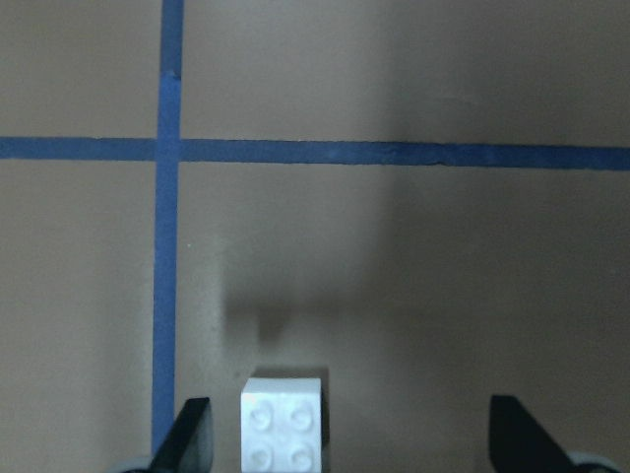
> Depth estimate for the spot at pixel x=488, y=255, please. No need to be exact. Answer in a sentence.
From the viewpoint of this photo, the spot at pixel x=488, y=255 is 7 inches away.
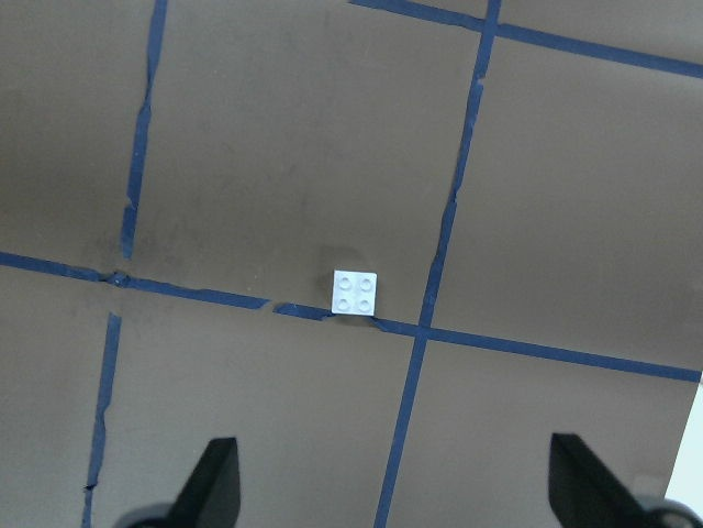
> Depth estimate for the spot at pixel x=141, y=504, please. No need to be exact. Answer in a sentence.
From the viewpoint of this photo, the spot at pixel x=141, y=504 is 16 inches away.
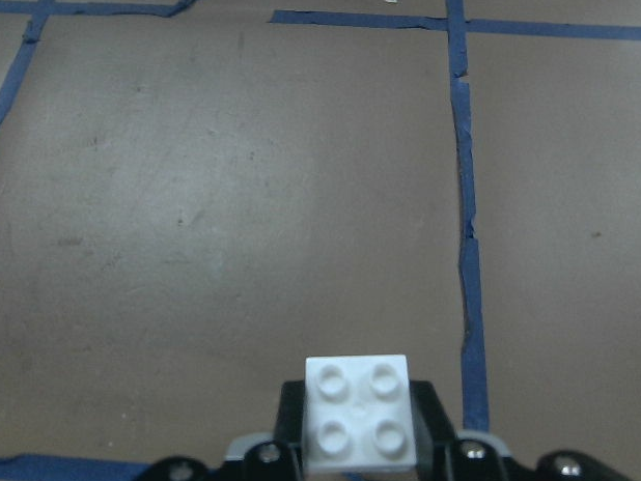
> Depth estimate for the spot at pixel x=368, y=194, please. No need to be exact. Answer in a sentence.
From the viewpoint of this photo, the spot at pixel x=368, y=194 is 9 inches away.
